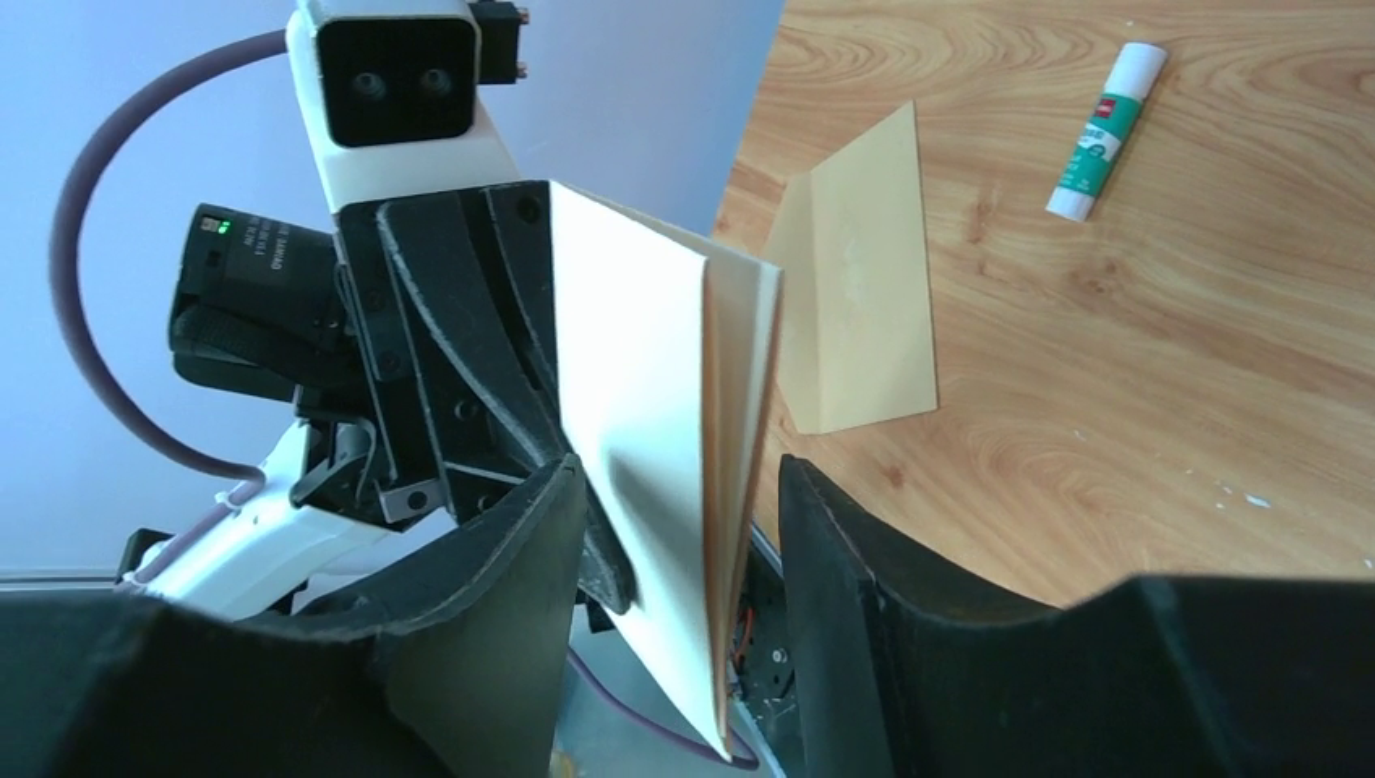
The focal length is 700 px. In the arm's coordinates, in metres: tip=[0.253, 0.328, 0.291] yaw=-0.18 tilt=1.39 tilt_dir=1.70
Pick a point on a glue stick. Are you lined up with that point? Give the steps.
Glue stick: at (1139, 65)
Where the gripper would land if lowered vertically: (652, 469)
Gap right in the image ≈ 0.010 m
Gap up in the image ≈ 0.221 m
Image right, in the arm's axes = (cos(yaw), sin(yaw)) = (cos(-0.18), sin(-0.18)) = (0.984, -0.179)
Image up, in the arm's axes = (-sin(yaw), cos(yaw)) = (0.179, 0.984)
Move = gap right × image right + gap up × image up = 0.010 × (0.984, -0.179) + 0.221 × (0.179, 0.984) = (0.049, 0.216) m
Goal = tip + move = (0.253, 0.328) + (0.049, 0.216) = (0.302, 0.544) m
Distance to move = √(0.049² + 0.216²) = 0.221 m
Lined up (within 0.02 m)? 0.221 ≥ 0.02, so no
